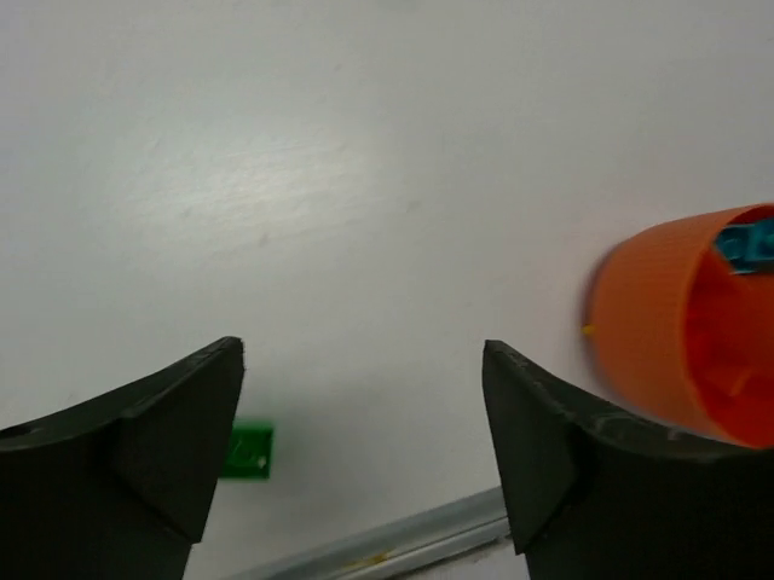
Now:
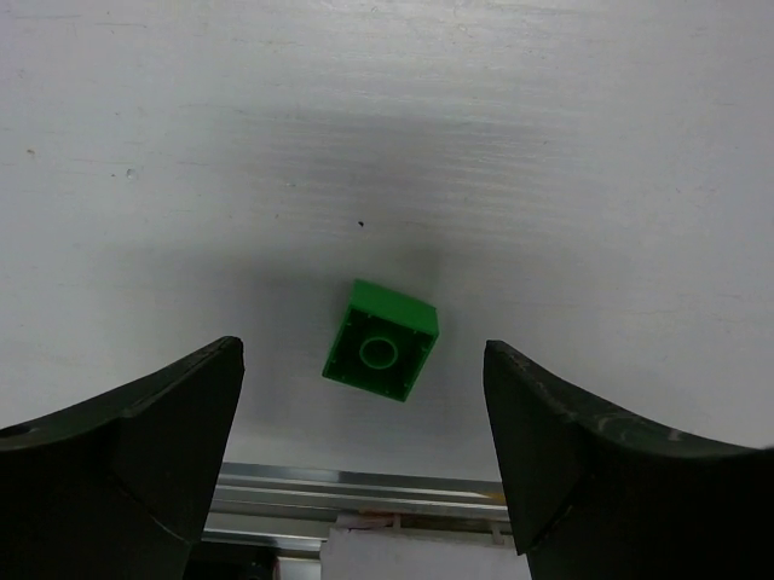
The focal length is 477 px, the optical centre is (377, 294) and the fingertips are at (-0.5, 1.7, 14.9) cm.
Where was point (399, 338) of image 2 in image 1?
[253, 443]
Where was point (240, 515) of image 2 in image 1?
out of view
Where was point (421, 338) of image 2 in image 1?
[266, 435]
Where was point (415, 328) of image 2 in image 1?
[258, 428]
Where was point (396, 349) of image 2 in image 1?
[252, 451]
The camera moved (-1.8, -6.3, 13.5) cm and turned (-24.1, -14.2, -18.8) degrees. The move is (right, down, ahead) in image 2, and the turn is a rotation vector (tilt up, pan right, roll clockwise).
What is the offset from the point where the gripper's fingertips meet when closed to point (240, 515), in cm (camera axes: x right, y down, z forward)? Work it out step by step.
Match in image 1: out of view, so can't triangulate
Depth by eye ≈ 24.2 cm
Right of the camera ≈ -7.1 cm
Down from the camera ≈ 11.3 cm
Offset = (right, down, depth) − fingertips = (-7.1, 11.3, 24.2) − (-0.5, 1.7, 14.9) = (-6.6, 9.6, 9.3) cm
Would closing now pinch that exact spot? no
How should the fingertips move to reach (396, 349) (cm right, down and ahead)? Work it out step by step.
Match in image 1: (252, 451)
Lens distortion: small
With the camera's turn undone = (252, 451) rotated by (24.1, 14.2, 18.8) degrees = (366, 219)
Parallax in y = 219 − 349 = -130 px
Pixels from centre = 219 − 294 = -75 px
Depth = (focal length × move down − pixels from centre × move ahead) ÷ parallax = (477 × (-6.3) − (-75) × 13.5) ÷ (-130) = (-3005.1 − (-1012.5)) ÷ (-130) = -1992.6 ÷ (-130) = 15.3 cm
Right of the camera = (x − centre x) × depth ÷ focal length = (396 − 377) × 15.3 ÷ 477 = 0.6 cm
Down from the camera = (y − centre y) × depth ÷ focal length = (349 − 294) × 15.3 ÷ 477 = 1.8 cm
Offset = (right, down, depth) − fingertips = (0.6, 1.8, 15.3) − (-0.5, 1.7, 14.9) = (1.1, 0.1, 0.4) cm
Would closing now pinch that exact spot? yes
